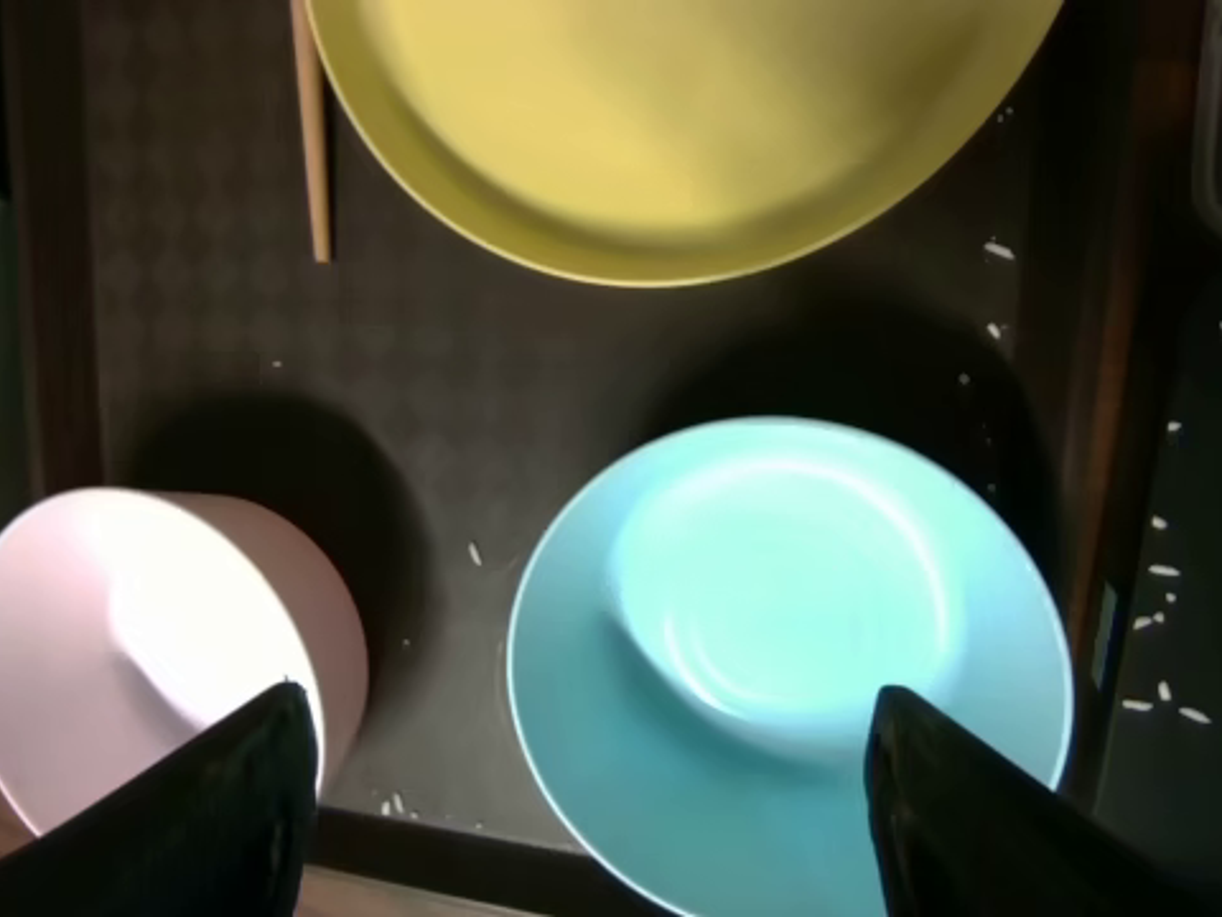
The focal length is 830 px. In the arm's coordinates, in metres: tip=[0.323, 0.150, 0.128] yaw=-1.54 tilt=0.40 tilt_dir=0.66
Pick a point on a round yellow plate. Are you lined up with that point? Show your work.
Round yellow plate: pixel (653, 141)
Going straight down, the gripper lands at: (702, 533)
Error right in the picture ≈ -0.014 m
Error up in the picture ≈ 0.101 m
Picture right, in the arm's axes = (cos(yaw), sin(yaw)) = (cos(-1.54), sin(-1.54)) = (0.031, -1.000)
Picture up, in the arm's axes = (-sin(yaw), cos(yaw)) = (1.000, 0.031)
Move = error right × picture right + error up × picture up = -0.014 × (0.031, -1.000) + 0.101 × (1.000, 0.031) = (0.101, 0.017) m
Goal = tip + move = (0.323, 0.150) + (0.101, 0.017) = (0.424, 0.167) m
Length of the move = √(0.101² + 0.017²) = 0.102 m
Lined up (within 0.02 m)? 0.102 ≥ 0.02, so no
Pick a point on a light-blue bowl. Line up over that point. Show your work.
Light-blue bowl: pixel (777, 571)
Going straight down, the gripper lands at: (702, 533)
Error right in the picture ≈ 0.020 m
Error up in the picture ≈ -0.010 m
Picture right, in the arm's axes = (cos(yaw), sin(yaw)) = (cos(-1.54), sin(-1.54)) = (0.031, -1.000)
Picture up, in the arm's axes = (-sin(yaw), cos(yaw)) = (1.000, 0.031)
Move = error right × picture right + error up × picture up = 0.020 × (0.031, -1.000) + (-0.010) × (1.000, 0.031) = (-0.009, -0.020) m
Goal = tip + move = (0.323, 0.150) + (-0.009, -0.020) = (0.314, 0.130) m
Length of the move = √((-0.009)² + (-0.020)²) = 0.022 m
Lined up before moving (within 0.02 m)? 0.022 ≥ 0.02, so no
